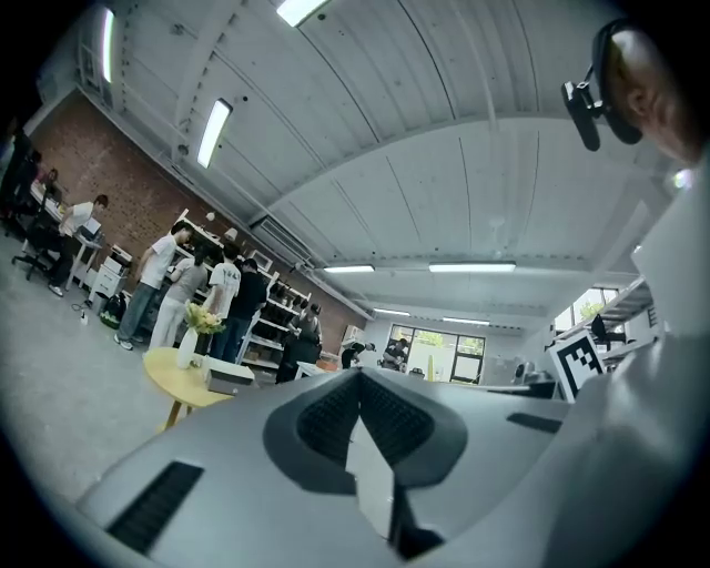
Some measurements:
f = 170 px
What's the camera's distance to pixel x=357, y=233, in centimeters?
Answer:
278.1 centimeters
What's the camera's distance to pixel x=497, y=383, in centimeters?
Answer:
345.0 centimeters
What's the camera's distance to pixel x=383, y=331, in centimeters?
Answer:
552.7 centimeters
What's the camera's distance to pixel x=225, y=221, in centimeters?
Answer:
279.8 centimeters
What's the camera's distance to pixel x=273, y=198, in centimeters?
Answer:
249.4 centimeters
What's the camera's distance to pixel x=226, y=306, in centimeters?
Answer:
167.4 centimeters
